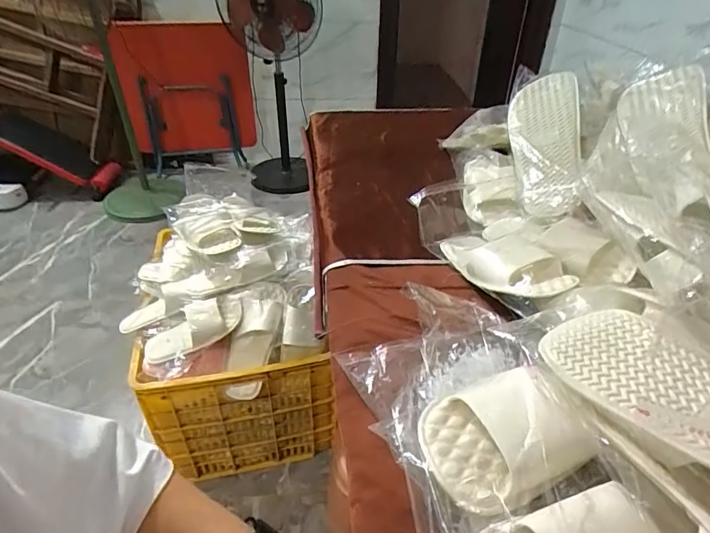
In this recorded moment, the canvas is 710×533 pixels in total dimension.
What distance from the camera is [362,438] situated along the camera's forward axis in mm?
447

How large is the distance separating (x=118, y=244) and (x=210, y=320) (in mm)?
1379

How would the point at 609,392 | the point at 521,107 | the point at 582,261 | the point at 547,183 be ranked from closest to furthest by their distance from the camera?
the point at 609,392 → the point at 582,261 → the point at 547,183 → the point at 521,107

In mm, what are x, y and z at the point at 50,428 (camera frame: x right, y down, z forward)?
(-196, 104, 292)

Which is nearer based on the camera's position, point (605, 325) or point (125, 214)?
point (605, 325)

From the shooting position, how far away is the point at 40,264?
210.6cm

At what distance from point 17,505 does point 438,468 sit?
281 millimetres

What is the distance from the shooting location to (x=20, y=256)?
2.217 meters

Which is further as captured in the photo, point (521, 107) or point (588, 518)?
point (521, 107)

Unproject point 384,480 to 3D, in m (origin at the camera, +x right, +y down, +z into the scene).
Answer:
(0.027, 0.193, 0.410)

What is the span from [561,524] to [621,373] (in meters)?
0.130

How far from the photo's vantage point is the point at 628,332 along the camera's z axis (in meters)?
0.411

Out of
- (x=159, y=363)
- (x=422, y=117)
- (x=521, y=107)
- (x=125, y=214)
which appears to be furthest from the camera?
(x=125, y=214)

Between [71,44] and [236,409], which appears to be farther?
[71,44]

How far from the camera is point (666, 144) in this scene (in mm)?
554

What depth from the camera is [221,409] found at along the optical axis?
3.545ft

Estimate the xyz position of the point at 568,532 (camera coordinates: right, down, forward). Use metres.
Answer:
(0.151, 0.188, 0.320)

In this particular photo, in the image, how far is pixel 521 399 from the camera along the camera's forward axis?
386mm

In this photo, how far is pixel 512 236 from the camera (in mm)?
636

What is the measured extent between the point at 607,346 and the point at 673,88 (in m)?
0.417

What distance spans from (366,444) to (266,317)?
65.0 cm

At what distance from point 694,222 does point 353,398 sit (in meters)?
0.352

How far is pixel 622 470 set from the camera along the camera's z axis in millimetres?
317
